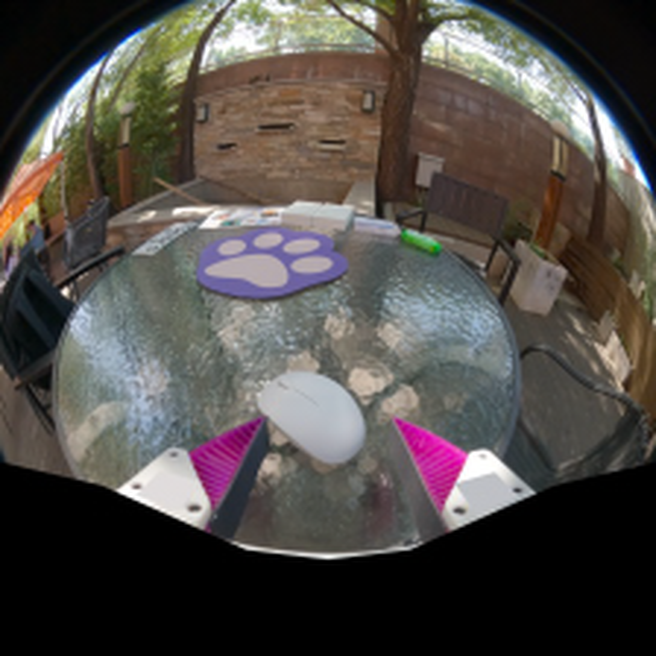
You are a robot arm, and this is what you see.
Input: the depth at the surface at (262, 142)?
Output: approximately 2.579 meters
Input: If I'm looking through this camera, how far away is the surface at (323, 446)?
Output: approximately 0.180 meters
Input: How far does the camera sit from the surface at (276, 142)?
Output: approximately 2.568 meters
Input: what's the real distance the surface at (323, 446) to the surface at (262, 142)
Output: approximately 3.554 meters
Input: depth check: the surface at (329, 355) beyond the surface at (229, 180)? Answer yes or no.
Output: no
Input: Which sits in front relative to the camera, the surface at (215, 303) or the surface at (525, 417)?
Output: the surface at (215, 303)
